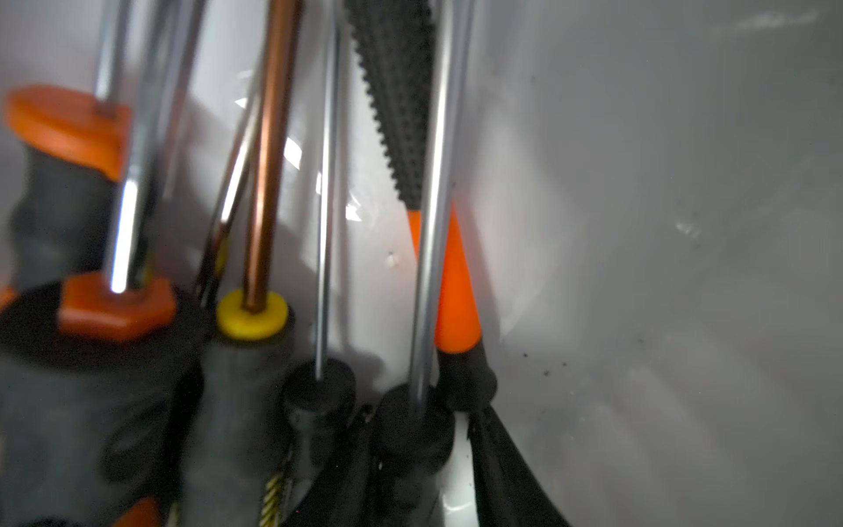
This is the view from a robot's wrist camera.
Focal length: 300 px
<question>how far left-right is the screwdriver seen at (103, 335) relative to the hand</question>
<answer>From here, 5.2cm left.</answer>
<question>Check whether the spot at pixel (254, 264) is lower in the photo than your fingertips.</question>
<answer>No.</answer>
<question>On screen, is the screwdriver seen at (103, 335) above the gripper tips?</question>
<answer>Yes.</answer>
